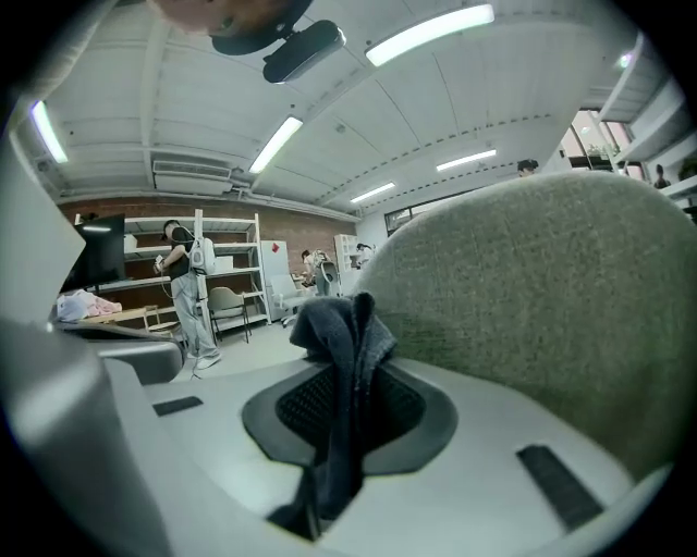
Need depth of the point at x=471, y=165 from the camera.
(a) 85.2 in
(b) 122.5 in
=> b
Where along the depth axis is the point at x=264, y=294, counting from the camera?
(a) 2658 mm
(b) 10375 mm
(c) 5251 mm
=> a
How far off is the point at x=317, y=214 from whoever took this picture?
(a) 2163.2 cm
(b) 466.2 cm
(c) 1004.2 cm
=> b
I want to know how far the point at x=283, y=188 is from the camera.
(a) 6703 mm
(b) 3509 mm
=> b
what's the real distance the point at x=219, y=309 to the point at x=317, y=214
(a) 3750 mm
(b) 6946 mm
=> a
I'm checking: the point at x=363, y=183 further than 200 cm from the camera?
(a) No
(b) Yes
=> b
